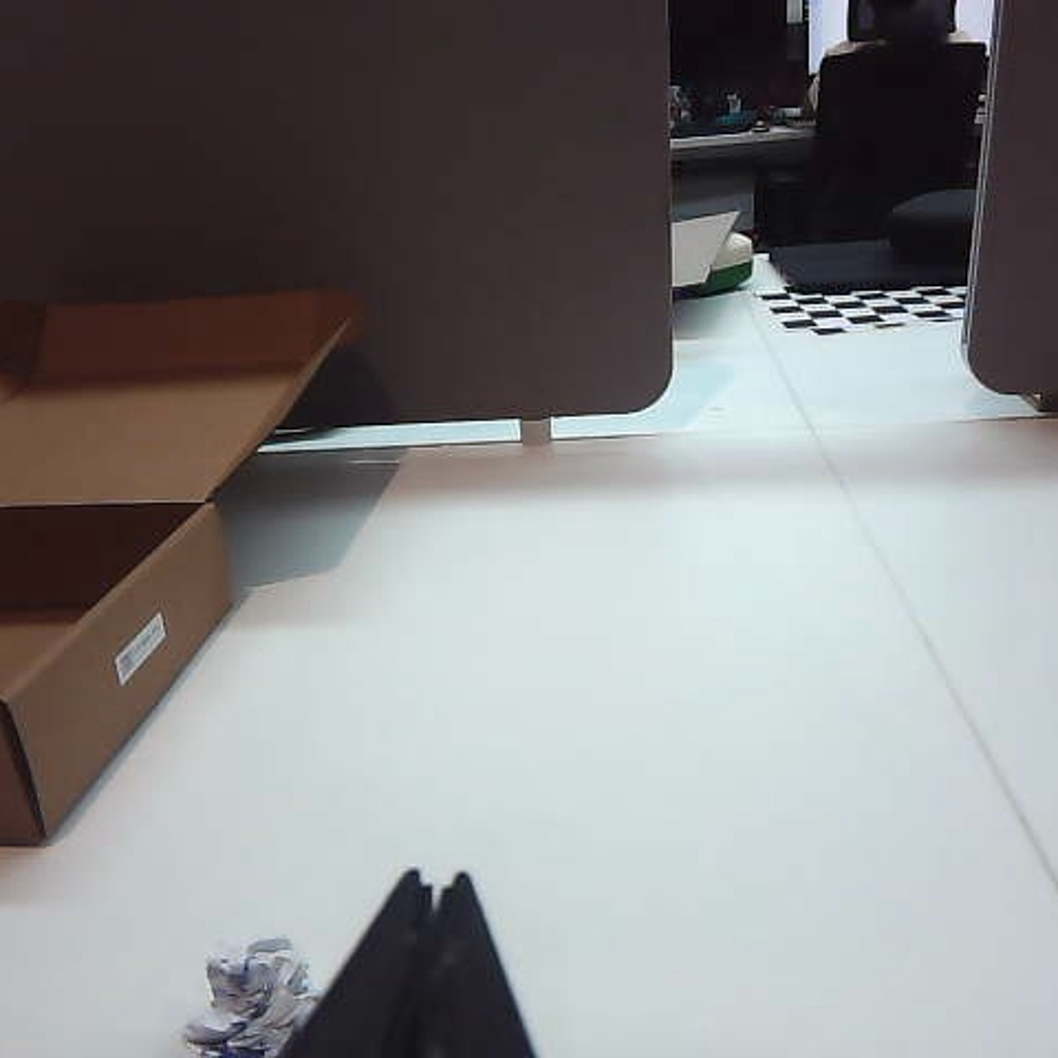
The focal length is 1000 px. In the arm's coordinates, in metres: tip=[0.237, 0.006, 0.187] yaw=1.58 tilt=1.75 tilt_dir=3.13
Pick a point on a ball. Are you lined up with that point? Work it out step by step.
Ball: at (252, 995)
Where the gripper would land if lowered straight down: below the image
Offset right in the image ≈ -0.087 m
Offset up in the image ≈ 0.148 m
Image right, in the arm's axes = (cos(yaw), sin(yaw)) = (cos(1.58), sin(1.58)) = (-0.009, 1.000)
Image up, in the arm's axes = (-sin(yaw), cos(yaw)) = (-1.000, -0.009)
Move = offset right × image right + offset up × image up = -0.087 × (-0.009, 1.000) + 0.148 × (-1.000, -0.009) = (-0.147, -0.088) m
Goal = tip + move = (0.237, 0.006) + (-0.147, -0.088) = (0.090, -0.082) m
Length of the move = √((-0.147)² + (-0.088)²) = 0.171 m
Lined up (within 0.02 m)? 0.171 ≥ 0.02, so no
